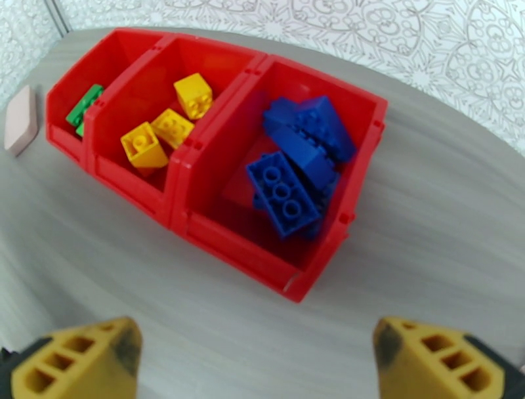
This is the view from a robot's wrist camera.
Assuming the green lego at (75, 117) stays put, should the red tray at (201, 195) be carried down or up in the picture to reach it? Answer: up
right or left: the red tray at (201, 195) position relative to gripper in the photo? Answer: left
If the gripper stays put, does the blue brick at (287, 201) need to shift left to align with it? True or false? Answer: True.
